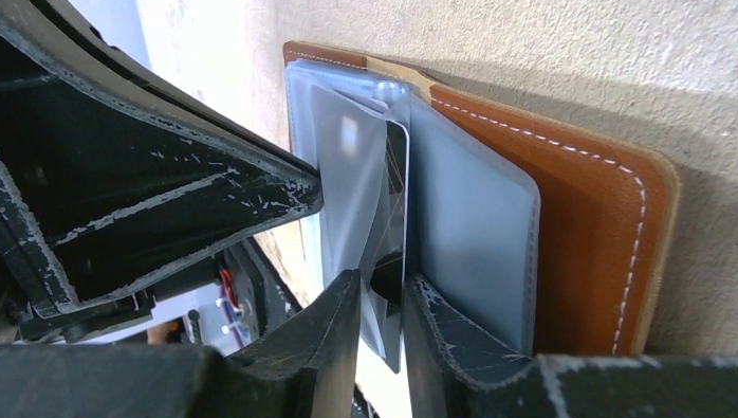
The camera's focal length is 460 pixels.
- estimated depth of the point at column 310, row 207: 16 cm
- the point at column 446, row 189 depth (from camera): 11 cm
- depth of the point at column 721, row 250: 7 cm
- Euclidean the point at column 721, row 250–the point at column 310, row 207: 12 cm
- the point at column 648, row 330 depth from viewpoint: 9 cm
